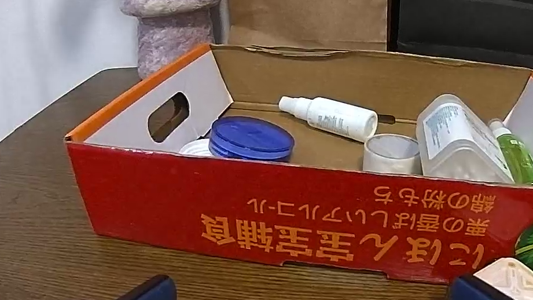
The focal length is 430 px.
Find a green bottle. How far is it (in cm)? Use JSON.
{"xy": [520, 159], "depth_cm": 29.2}
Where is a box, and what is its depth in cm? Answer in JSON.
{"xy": [318, 214], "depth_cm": 21.4}
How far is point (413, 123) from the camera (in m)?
0.416
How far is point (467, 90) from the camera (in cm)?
39.0
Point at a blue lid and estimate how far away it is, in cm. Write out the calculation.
Location: (251, 139)
Opposite edges: (207, 135), (295, 142)
Size in pixels = √((295 − 207)² + (142 − 135)²) = 88 px
Real size ≈ 6.8 cm
Distance from the camera = focal length × real size / size in pixels = 430 × 6.8 / 88 = 33.2 cm
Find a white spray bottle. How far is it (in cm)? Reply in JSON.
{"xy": [329, 116], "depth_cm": 37.6}
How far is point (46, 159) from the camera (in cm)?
35.3
